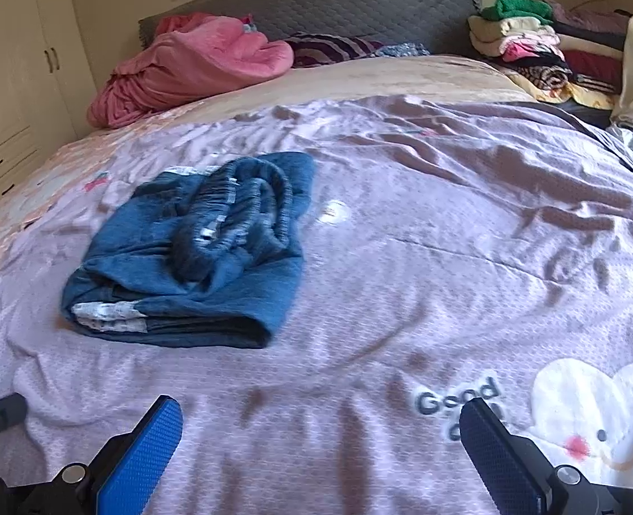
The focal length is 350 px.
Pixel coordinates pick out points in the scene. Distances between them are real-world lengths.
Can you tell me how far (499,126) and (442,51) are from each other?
1.556 metres

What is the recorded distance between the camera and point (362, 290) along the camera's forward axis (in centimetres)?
21.2

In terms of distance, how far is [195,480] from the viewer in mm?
134

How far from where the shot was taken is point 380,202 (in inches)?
12.12

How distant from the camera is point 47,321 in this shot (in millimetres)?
249

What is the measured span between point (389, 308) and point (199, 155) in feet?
1.400

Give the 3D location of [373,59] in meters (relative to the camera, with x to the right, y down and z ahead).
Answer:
(0.247, -0.890, 1.355)

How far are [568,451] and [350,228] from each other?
0.221 m

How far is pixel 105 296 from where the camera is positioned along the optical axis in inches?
8.12

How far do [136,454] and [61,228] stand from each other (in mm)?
443

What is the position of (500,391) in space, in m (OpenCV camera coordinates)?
(0.090, 0.063, 0.143)

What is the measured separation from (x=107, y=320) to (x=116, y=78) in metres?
1.691

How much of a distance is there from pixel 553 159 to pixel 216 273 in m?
0.353

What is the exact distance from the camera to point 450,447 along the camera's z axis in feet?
0.414

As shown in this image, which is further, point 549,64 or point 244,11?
point 244,11

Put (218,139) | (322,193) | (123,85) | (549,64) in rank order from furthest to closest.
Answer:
1. (123,85)
2. (549,64)
3. (218,139)
4. (322,193)

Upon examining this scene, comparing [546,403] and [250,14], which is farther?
[250,14]

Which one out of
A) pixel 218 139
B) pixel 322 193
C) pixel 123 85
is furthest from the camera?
pixel 123 85

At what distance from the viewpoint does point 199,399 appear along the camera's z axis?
166mm

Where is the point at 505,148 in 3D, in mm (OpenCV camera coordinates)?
(204, -125, 327)

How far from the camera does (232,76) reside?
1.126 meters

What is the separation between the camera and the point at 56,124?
190.6 centimetres

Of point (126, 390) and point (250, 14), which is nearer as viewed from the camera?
point (126, 390)
